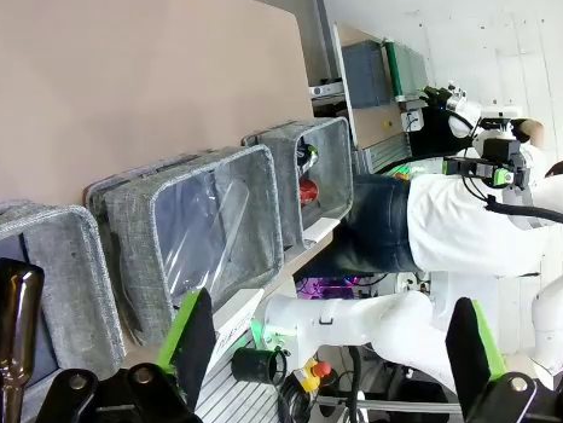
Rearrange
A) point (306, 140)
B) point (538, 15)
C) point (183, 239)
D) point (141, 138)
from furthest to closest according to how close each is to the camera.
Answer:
point (538, 15), point (306, 140), point (183, 239), point (141, 138)

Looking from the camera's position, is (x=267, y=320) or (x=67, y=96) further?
(x=267, y=320)

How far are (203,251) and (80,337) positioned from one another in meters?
0.273

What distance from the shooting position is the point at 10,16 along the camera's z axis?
0.398m

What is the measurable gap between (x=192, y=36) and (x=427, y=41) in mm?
3076

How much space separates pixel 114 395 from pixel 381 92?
1897 millimetres

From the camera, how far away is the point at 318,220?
3.113 feet

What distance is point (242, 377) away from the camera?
956 mm

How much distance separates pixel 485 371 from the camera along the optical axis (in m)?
0.104

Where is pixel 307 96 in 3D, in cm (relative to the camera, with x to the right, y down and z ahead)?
(6.4, -29.0, 107.4)

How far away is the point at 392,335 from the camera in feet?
2.845

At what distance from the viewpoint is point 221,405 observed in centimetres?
90.8

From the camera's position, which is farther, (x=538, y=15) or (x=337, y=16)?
(x=337, y=16)

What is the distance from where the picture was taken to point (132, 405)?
9.4 centimetres

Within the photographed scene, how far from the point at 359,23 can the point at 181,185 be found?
3327mm

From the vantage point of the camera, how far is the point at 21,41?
1.362 ft

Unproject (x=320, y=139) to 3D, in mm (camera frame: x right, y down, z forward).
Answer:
(92, -168, 1015)

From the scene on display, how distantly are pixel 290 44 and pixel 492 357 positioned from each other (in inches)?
39.68

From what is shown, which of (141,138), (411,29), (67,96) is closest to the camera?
(67,96)

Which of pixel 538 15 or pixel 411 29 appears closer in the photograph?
pixel 538 15

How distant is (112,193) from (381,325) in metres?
0.635

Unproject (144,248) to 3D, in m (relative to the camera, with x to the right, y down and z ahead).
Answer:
(-0.151, 0.041, 0.466)

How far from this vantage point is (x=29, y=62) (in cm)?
42.8
